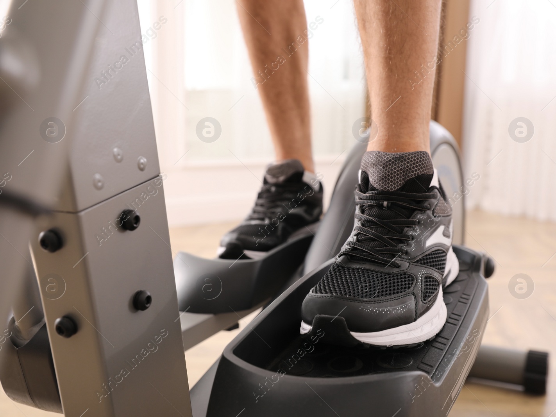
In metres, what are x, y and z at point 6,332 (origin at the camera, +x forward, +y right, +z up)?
(0.55, -0.29, -0.13)

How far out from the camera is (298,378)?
0.52m

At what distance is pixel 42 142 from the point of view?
0.79 ft

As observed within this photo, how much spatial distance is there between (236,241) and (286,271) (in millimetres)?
122

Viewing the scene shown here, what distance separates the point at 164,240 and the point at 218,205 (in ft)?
6.63

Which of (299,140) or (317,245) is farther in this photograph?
(299,140)

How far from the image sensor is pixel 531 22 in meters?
2.35

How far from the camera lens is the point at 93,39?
29cm

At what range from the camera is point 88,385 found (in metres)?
0.47

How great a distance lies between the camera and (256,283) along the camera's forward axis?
0.93 metres

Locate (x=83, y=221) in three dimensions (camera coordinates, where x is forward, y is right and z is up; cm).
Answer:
(42, -16, -1)

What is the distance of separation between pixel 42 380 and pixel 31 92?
431 millimetres

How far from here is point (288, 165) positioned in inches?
42.3

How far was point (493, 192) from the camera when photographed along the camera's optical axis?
2.63m

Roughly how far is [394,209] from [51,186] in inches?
20.9

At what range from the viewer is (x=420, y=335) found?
64 cm

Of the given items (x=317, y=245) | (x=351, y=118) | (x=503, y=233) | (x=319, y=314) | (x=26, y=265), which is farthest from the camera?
(x=351, y=118)

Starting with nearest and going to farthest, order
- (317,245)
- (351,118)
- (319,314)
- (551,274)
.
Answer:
(319,314) < (317,245) < (551,274) < (351,118)

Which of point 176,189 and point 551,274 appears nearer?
point 551,274

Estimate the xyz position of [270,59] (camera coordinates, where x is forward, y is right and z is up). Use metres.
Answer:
(1.11, -0.02, 0.33)

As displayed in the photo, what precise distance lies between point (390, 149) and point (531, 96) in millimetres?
2064

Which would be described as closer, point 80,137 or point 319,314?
point 80,137

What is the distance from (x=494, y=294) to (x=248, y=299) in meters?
0.94
